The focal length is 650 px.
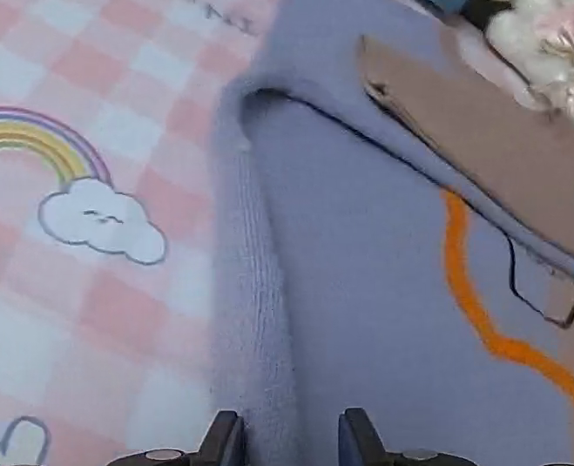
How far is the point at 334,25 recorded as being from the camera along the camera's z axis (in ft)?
1.213

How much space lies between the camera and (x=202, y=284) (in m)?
0.217

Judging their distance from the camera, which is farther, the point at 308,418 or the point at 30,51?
the point at 30,51

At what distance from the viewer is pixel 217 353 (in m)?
0.203

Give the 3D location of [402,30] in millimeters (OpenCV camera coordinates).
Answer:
(77, -136, 420)

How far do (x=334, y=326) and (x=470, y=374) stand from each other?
61 mm

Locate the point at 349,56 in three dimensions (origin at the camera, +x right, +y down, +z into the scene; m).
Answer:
(0.034, -0.098, 0.352)

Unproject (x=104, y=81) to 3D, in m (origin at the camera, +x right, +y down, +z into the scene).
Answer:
(-0.074, -0.062, 0.254)

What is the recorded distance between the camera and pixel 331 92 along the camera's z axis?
1.032 feet

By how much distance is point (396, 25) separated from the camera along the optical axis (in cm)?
42.0

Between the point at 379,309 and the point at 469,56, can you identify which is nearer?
the point at 379,309

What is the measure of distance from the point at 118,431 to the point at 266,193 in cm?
11.9

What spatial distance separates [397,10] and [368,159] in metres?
0.181

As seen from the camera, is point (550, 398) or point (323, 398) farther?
point (550, 398)

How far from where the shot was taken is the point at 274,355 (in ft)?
0.629

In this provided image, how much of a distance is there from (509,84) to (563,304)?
261 mm

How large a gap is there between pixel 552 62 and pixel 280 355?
434 millimetres

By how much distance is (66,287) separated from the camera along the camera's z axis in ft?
0.619

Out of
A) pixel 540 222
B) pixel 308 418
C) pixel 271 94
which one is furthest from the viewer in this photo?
pixel 540 222

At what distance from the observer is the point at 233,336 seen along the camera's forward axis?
0.204 metres

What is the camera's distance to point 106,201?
217 millimetres

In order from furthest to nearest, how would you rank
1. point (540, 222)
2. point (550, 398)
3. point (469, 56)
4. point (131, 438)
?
1. point (469, 56)
2. point (540, 222)
3. point (550, 398)
4. point (131, 438)
